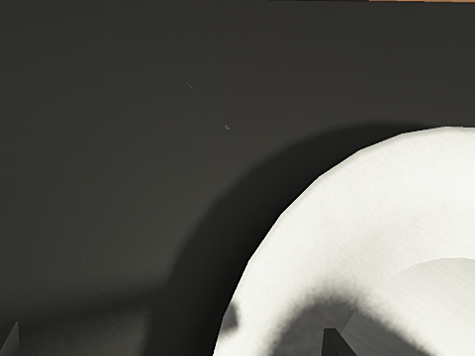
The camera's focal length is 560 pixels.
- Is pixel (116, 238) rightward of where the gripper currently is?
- No.
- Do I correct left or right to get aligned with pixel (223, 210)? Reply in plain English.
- Relative to my fingers, pixel (223, 210) is on my right.
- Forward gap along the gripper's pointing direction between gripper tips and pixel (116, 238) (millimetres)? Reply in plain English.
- In the gripper's forward direction, the gap from the tips to pixel (116, 238) measures 42 millimetres.
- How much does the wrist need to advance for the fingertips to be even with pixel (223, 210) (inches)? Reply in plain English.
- The forward offset of pixel (223, 210) from the gripper's fingertips along the gripper's axis is 2.2 inches.
